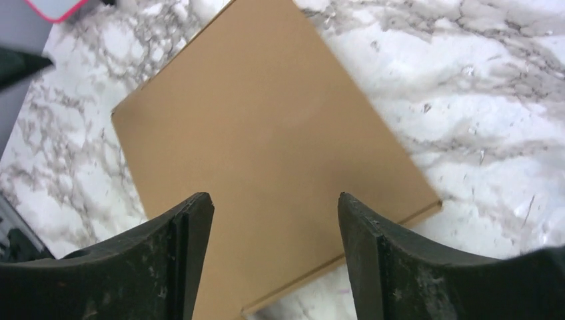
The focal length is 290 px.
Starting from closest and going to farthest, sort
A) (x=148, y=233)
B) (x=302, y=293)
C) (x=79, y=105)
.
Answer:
(x=148, y=233), (x=302, y=293), (x=79, y=105)

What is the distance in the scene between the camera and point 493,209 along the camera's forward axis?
0.757 ft

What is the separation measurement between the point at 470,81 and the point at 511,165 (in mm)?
77

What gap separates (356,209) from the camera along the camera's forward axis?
0.377 ft

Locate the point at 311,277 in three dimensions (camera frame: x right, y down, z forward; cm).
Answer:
(2.1, 8.9, 22.2)

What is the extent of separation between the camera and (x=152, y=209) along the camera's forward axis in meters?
0.298

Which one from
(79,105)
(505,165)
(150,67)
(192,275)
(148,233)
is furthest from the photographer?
(79,105)

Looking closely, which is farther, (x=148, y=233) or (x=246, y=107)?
(x=246, y=107)

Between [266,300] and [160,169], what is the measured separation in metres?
0.166

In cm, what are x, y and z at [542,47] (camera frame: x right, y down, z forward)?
(20.6, -9.2, 22.8)

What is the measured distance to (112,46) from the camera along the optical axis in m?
0.450

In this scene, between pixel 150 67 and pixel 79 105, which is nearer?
pixel 150 67

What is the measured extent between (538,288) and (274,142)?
0.710 ft

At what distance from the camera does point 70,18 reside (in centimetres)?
50.7

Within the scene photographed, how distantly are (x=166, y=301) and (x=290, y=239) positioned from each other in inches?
5.76

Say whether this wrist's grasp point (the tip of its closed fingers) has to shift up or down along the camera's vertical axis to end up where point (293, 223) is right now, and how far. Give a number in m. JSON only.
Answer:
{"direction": "down", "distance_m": 0.031}

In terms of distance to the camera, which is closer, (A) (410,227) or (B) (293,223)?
(A) (410,227)

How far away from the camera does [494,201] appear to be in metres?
0.231

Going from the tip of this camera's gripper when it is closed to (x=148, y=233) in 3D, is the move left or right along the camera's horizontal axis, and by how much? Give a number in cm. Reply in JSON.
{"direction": "left", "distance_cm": 3.7}

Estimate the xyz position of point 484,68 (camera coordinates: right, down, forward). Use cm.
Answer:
(17.0, -7.9, 24.3)

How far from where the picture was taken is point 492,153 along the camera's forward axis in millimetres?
235

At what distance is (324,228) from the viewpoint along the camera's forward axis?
8.73 inches

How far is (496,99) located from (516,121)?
0.024m

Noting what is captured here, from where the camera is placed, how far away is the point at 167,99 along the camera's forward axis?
11.91 inches

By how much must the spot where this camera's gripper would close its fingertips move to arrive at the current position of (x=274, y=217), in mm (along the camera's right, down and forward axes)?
(-3, 27, 90)

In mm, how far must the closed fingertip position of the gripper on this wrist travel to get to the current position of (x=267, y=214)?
97

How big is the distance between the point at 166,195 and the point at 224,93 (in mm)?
118
